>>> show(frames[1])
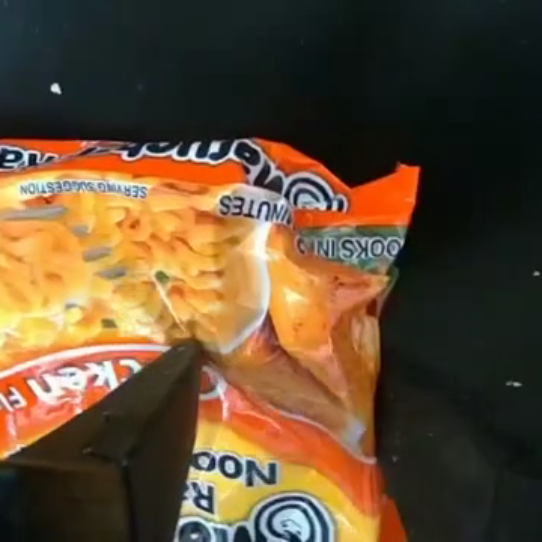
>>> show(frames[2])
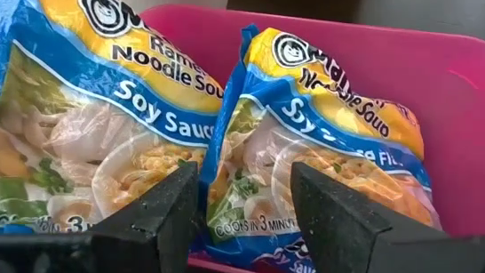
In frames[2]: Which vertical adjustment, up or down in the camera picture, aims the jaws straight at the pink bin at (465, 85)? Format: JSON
{"result": "up"}
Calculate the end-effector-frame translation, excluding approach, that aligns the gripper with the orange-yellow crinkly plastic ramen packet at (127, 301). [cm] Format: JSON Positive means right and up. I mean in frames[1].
{"right_cm": -3.3, "up_cm": 1.6}
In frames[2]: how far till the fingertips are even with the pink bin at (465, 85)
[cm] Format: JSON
{"result_cm": 4.9}
